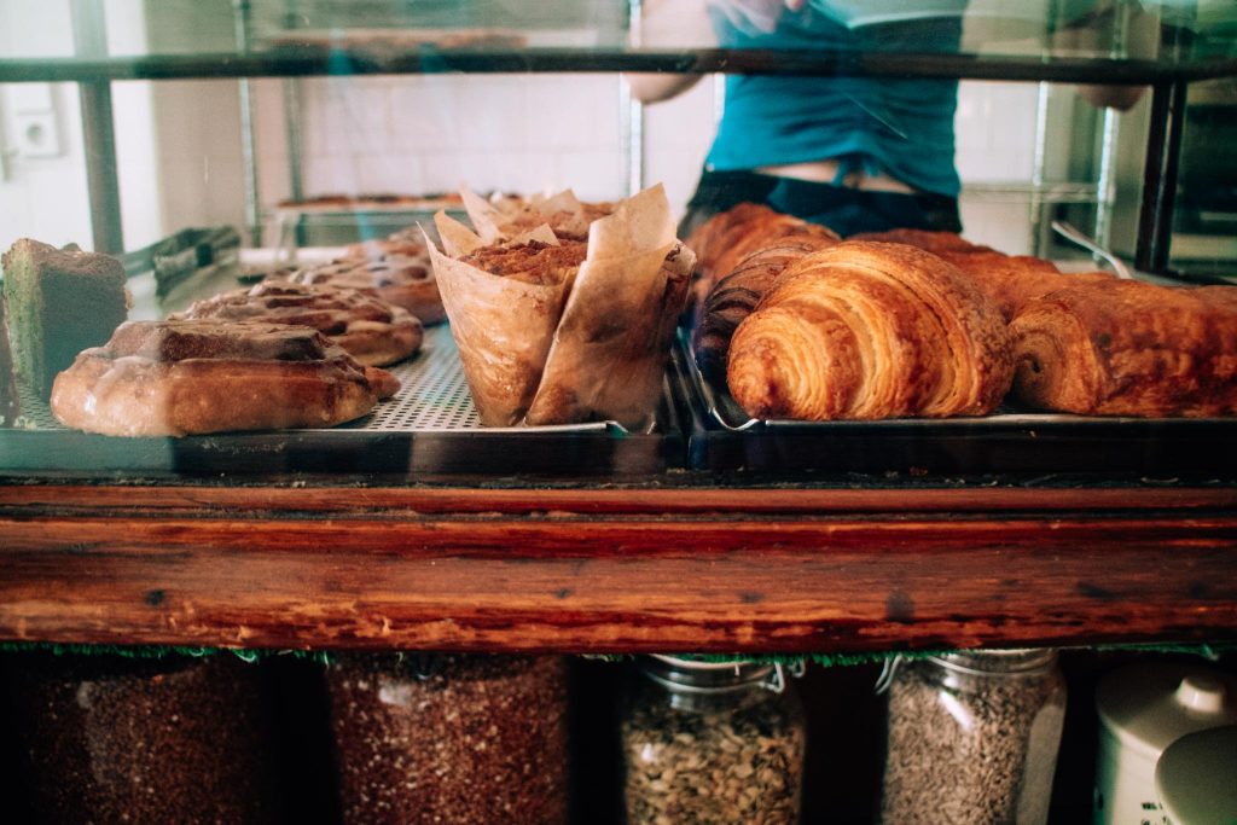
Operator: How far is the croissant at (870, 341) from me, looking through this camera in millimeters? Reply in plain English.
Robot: The z-distance from the camera to the croissant at (870, 341) is 429 millimeters.
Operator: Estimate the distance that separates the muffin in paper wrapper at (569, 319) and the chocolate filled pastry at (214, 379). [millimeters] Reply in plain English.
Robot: The distance separating the muffin in paper wrapper at (569, 319) and the chocolate filled pastry at (214, 379) is roughly 128 millimeters.
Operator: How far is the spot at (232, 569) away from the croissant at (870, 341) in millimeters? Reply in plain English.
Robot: The straight-line distance between the spot at (232, 569) and the croissant at (870, 341) is 233 millimeters.
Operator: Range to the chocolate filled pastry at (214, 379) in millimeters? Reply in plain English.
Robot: From where the picture was taken, the chocolate filled pastry at (214, 379) is about 436 millimeters away.
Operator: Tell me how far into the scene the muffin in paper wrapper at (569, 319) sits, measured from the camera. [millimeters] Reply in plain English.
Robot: The muffin in paper wrapper at (569, 319) has a depth from the camera of 449 millimeters.
